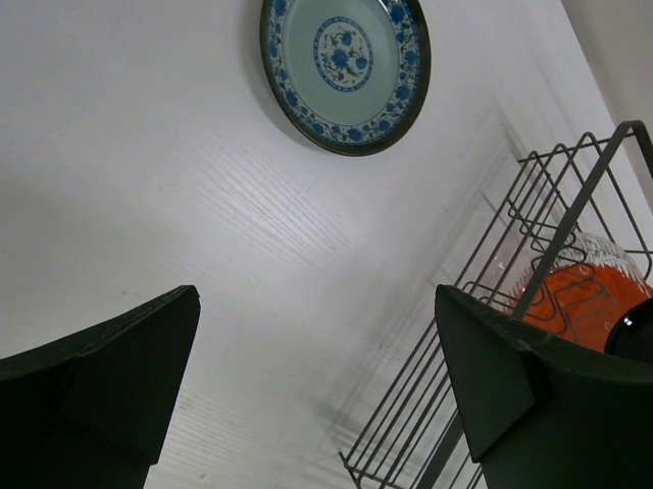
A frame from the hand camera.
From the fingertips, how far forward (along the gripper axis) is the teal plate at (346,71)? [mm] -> About 219 millimeters.
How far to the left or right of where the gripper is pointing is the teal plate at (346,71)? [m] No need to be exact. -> 0.02 meters right.
